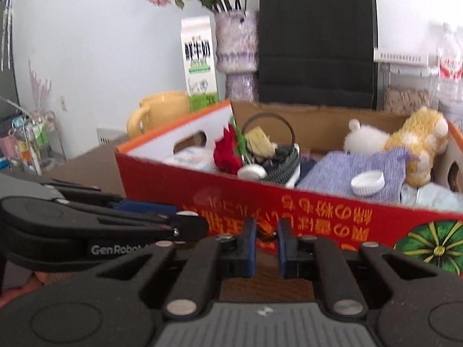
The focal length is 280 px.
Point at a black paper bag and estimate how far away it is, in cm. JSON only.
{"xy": [317, 17], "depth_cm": 51.6}
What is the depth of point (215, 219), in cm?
21.8
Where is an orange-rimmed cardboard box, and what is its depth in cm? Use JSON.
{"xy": [455, 242], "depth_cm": 14.1}
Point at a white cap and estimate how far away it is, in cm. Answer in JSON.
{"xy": [368, 184], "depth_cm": 22.4}
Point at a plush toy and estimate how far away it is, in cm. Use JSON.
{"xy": [423, 132], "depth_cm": 27.8}
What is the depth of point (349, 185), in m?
0.248
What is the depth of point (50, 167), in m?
1.419
